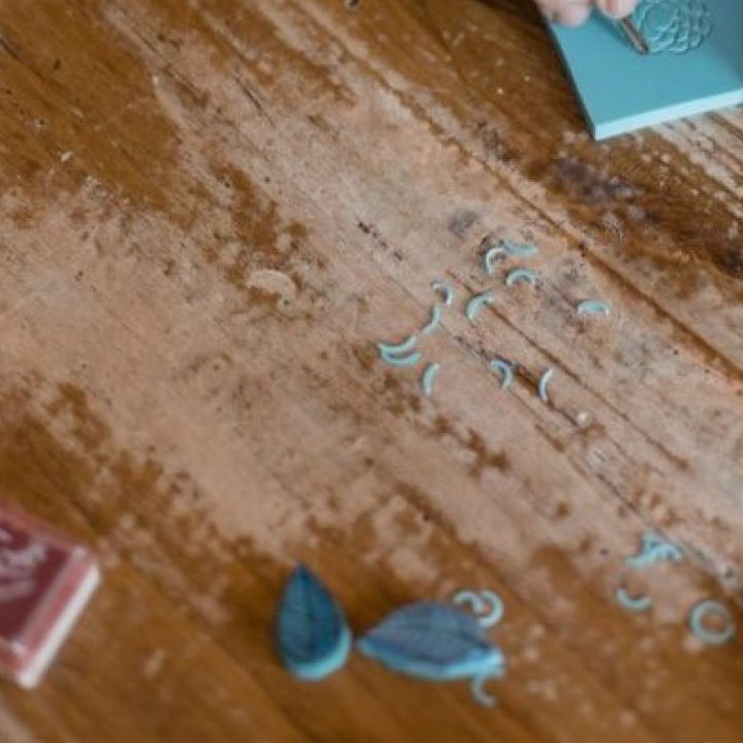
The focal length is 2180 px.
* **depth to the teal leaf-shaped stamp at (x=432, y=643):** 485 mm
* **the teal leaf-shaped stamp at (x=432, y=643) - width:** 17 mm
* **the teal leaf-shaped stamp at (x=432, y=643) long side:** 31 mm
